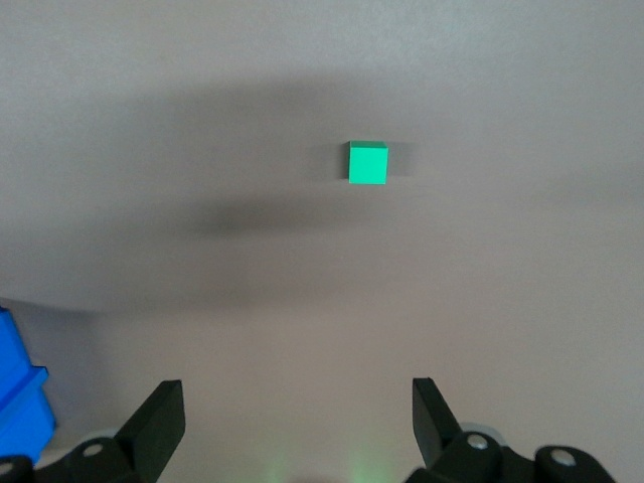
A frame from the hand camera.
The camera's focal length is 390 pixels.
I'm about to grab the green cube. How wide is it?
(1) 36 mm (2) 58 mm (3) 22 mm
(1)
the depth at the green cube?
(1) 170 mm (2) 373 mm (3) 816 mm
(2)
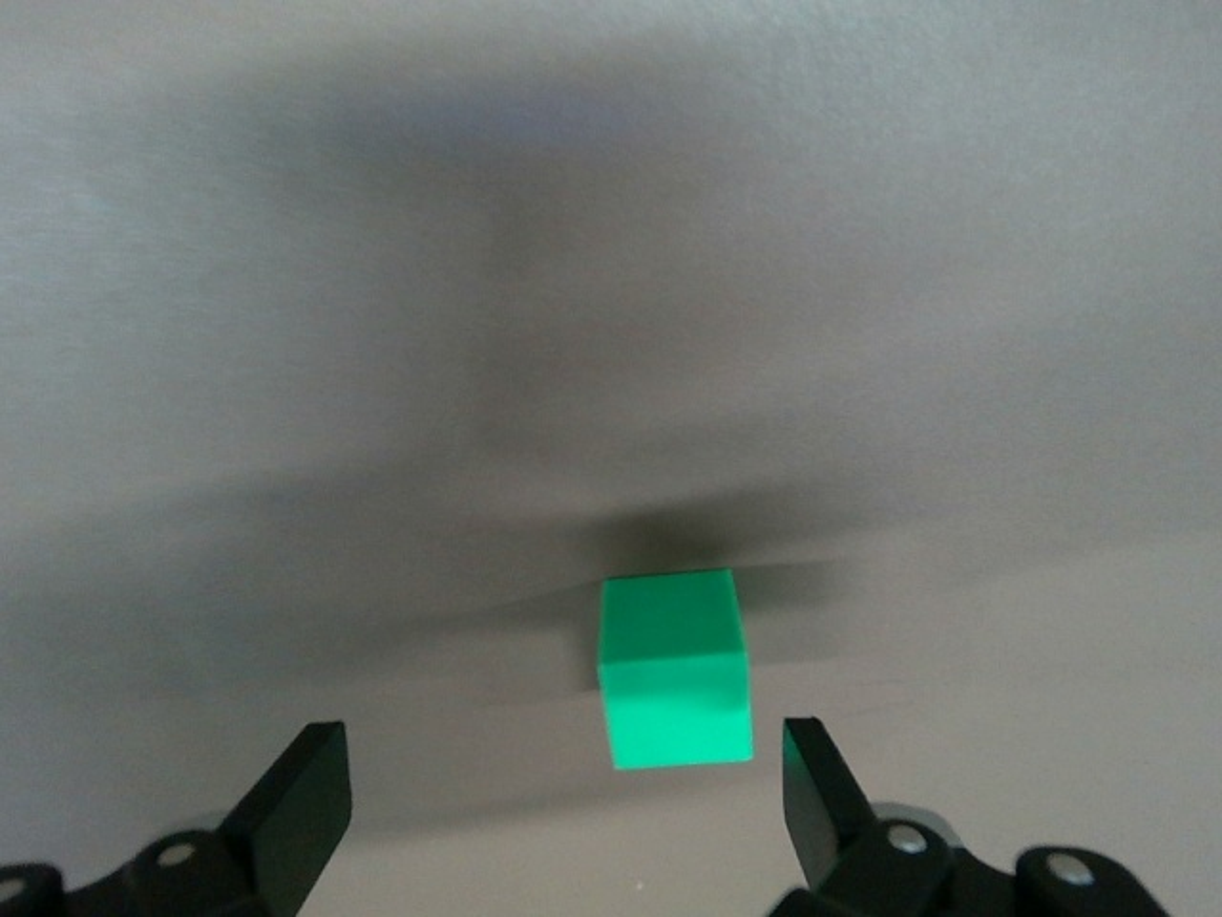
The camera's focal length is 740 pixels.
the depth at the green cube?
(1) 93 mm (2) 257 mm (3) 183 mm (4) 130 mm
(3)
